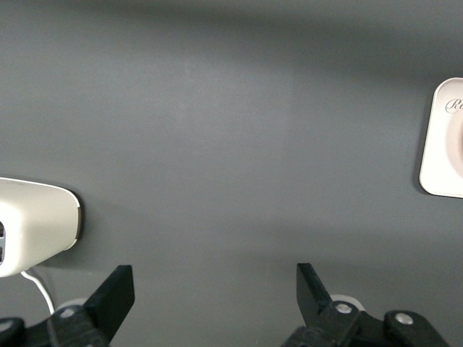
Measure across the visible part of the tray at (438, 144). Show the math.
True size ~ 21.3 cm
Edges: (440, 84), (440, 195)
Size in pixels = 195 - 84 = 111 px
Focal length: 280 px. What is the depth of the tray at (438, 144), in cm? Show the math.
Depth = focal length * true size / size in pixels = 280 * 21.3 / 111 = 53.7 cm
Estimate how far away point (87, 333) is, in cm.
8.9
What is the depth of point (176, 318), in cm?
60.7
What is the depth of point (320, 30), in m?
0.533
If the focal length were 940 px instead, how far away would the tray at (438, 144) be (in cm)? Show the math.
Depth = focal length * true size / size in pixels = 940 * 21.3 / 111 = 180.4 cm
